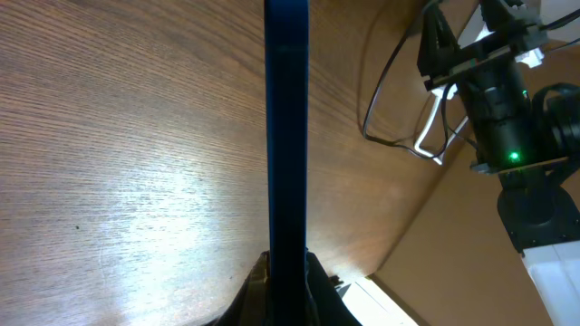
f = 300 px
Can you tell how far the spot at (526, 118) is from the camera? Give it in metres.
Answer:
Around 0.299 m.
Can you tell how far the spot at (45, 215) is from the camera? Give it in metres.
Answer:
Around 0.184 m.
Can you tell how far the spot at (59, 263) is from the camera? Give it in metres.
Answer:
Around 0.206 m.
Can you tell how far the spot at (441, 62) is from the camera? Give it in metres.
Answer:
Around 0.312 m.
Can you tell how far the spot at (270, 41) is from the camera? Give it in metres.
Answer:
Around 0.060 m.
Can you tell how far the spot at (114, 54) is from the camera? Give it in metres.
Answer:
Around 0.164 m.
